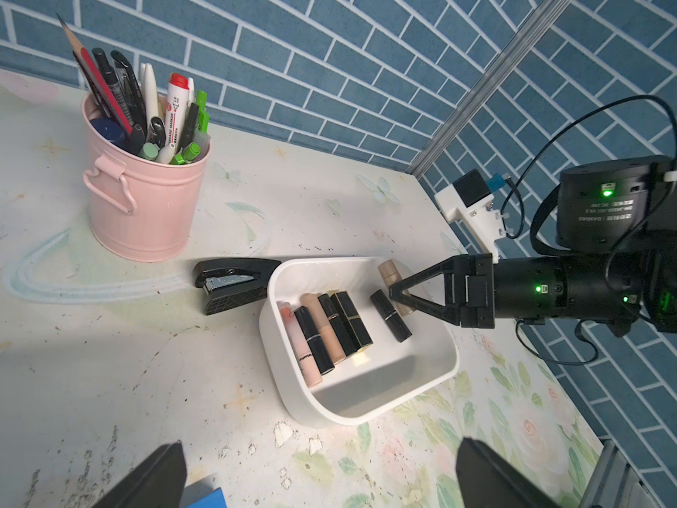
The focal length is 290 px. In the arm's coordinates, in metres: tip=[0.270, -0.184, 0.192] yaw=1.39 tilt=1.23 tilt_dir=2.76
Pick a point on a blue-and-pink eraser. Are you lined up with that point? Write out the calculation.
Blue-and-pink eraser: at (201, 505)
Spot straight below the gripper: (201, 502)
Error right in the picture ≈ 0.000 m
Error up in the picture ≈ -0.002 m
Picture right, in the arm's axes = (cos(yaw), sin(yaw)) = (cos(1.39), sin(1.39)) = (0.180, 0.984)
Picture up, in the arm's axes = (-sin(yaw), cos(yaw)) = (-0.984, 0.180)
Move = error right · picture right + error up · picture up = 0.000 · (0.180, 0.984) + (-0.002) · (-0.984, 0.180) = (0.002, 0.000) m
Target = tip + move = (0.270, -0.184) + (0.002, 0.000) = (0.272, -0.184) m
Length of the move = √(0.002² + 0.000²) = 0.002 m
Lined up (within 0.02 m)? 0.002 < 0.02, so yes
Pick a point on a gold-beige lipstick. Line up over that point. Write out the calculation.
Gold-beige lipstick: at (389, 272)
Spot straight below the gripper: (201, 502)
Error right in the picture ≈ 0.156 m
Error up in the picture ≈ 0.217 m
Picture right, in the arm's axes = (cos(yaw), sin(yaw)) = (cos(1.39), sin(1.39)) = (0.180, 0.984)
Picture up, in the arm's axes = (-sin(yaw), cos(yaw)) = (-0.984, 0.180)
Move = error right · picture right + error up · picture up = 0.156 · (0.180, 0.984) + 0.217 · (-0.984, 0.180) = (-0.185, 0.193) m
Target = tip + move = (0.270, -0.184) + (-0.185, 0.193) = (0.085, 0.009) m
Length of the move = √((-0.185)² + 0.193²) = 0.267 m
Lined up before moving (within 0.02 m)? 0.267 ≥ 0.02, so no
